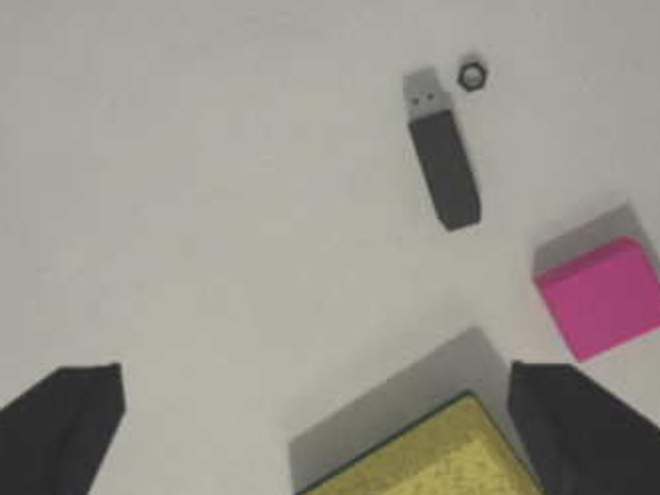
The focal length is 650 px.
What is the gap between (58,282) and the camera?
0.871 feet

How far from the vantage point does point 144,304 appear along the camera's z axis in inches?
10.29

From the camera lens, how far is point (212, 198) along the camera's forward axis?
252 mm

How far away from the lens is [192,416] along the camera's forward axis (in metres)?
0.27

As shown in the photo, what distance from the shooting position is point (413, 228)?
242 mm

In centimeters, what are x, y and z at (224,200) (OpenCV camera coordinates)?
(-4.1, -1.8, 25.1)

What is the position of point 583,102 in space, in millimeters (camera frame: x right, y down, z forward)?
(90, -51, 228)

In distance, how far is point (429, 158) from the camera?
0.23 metres

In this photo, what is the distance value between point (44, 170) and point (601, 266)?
0.701 ft

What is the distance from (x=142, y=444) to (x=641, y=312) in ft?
0.65

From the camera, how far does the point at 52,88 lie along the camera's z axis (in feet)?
0.83

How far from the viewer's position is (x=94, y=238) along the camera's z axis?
10.26 inches
